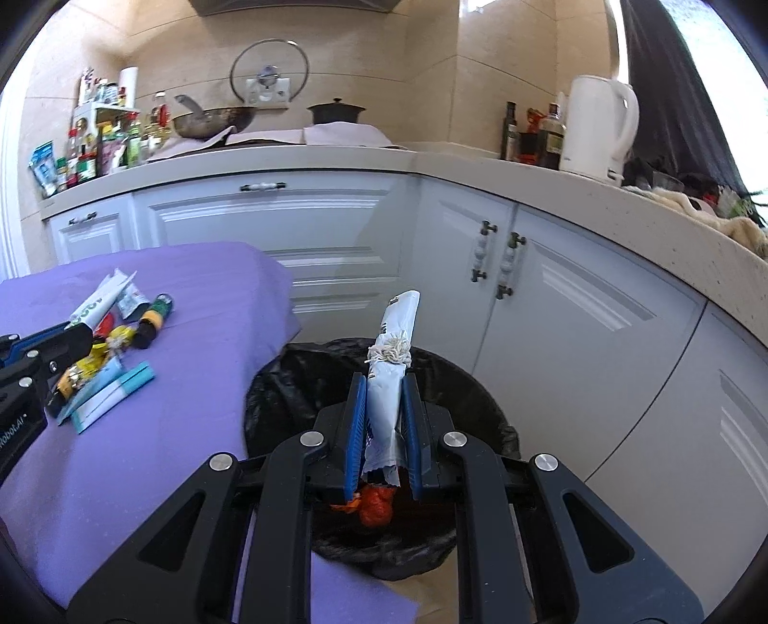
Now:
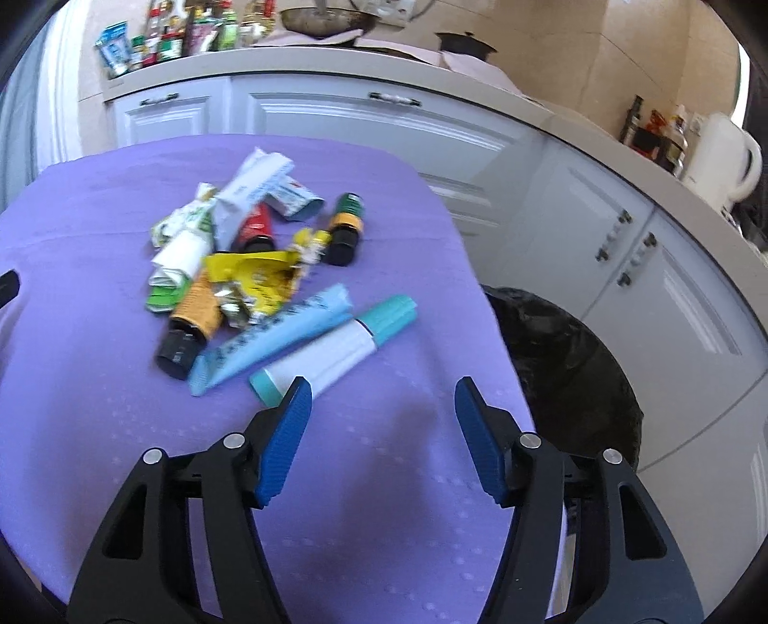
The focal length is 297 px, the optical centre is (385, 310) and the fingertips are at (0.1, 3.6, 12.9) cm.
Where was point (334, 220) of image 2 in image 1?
[142, 317]
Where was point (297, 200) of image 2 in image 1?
[132, 306]
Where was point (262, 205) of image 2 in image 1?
[107, 314]
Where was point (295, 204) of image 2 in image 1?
[130, 309]
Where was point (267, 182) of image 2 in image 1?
[110, 297]
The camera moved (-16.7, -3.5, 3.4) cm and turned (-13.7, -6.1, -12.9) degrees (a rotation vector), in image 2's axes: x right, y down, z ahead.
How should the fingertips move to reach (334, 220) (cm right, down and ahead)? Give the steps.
Match in image 1: (142, 317)
Lens distortion: too large to triangulate
Estimated depth ≈ 19.7 cm
Right of the camera ≈ -3.5 cm
Down from the camera ≈ -6.2 cm
From the fingertips = (right, down, depth) − fingertips = (-3.5, -6.2, 19.7) − (0.1, 3.6, 12.9) = (-3.6, -9.8, 6.8) cm
Between the fingers? no
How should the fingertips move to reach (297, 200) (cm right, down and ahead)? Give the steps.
Match in image 1: (132, 306)
Lens distortion: too large to triangulate
Estimated depth ≈ 21.6 cm
Right of the camera ≈ -7.0 cm
Down from the camera ≈ -8.6 cm
From the fingertips = (right, down, depth) − fingertips = (-7.0, -8.6, 21.6) − (0.1, 3.6, 12.9) = (-7.1, -12.2, 8.7) cm
Between the fingers? no
